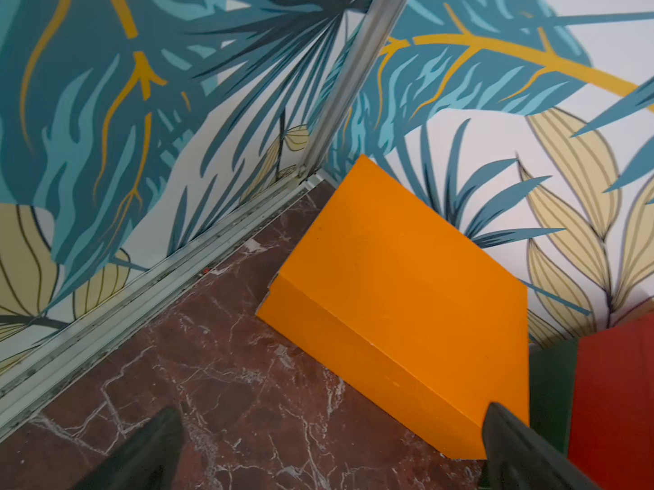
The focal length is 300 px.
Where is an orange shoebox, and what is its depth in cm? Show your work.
Position in the image: (390, 298)
Endpoints: (306, 232), (528, 397)
Size in pixels = √((528 - 306)² + (397 - 232)²) = 277 px
True size ≈ 33.4 cm
Depth = focal length · true size / size in pixels = 300 · 33.4 / 277 = 36.2 cm
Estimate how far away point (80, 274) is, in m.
0.302
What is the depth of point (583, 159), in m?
0.397
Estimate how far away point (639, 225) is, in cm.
40.2
